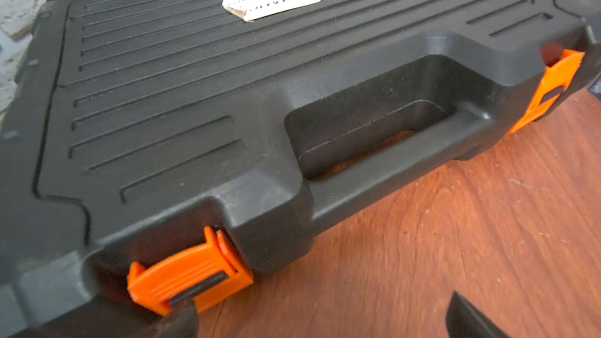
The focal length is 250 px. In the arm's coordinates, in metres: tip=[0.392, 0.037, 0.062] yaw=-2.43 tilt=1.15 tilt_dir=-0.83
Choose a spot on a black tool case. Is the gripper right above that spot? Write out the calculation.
Black tool case: at (183, 119)
Where the gripper would land: (328, 333)
Gap right in the picture ≈ -0.063 m
Gap up in the picture ≈ 0.071 m
Picture right, in the arm's axes = (cos(yaw), sin(yaw)) = (cos(-2.43), sin(-2.43)) = (-0.757, -0.653)
Picture up, in the arm's axes = (-sin(yaw), cos(yaw)) = (0.653, -0.757)
Move = gap right × picture right + gap up × picture up = -0.063 × (-0.757, -0.653) + 0.071 × (0.653, -0.757) = (0.094, -0.013) m
Target = tip + move = (0.392, 0.037) + (0.094, -0.013) = (0.486, 0.024) m
Length of the move = √(0.094² + (-0.013)²) = 0.095 m
Lined up (within 0.02 m)? 0.095 ≥ 0.02, so no
